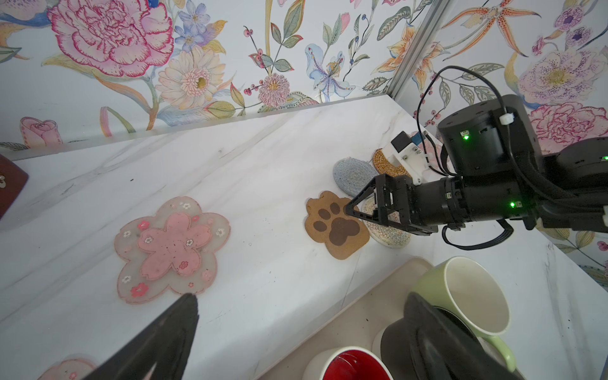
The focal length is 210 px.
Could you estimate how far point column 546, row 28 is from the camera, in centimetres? Point column 546, row 28 sits about 45.8 centimetres away.
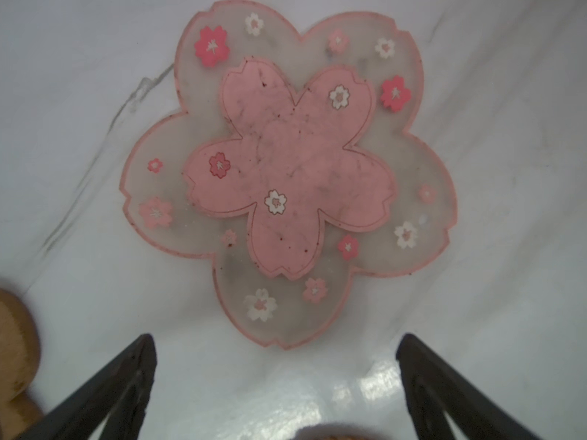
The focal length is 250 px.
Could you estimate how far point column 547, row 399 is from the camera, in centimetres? Point column 547, row 399 sits about 12.6 centimetres away.
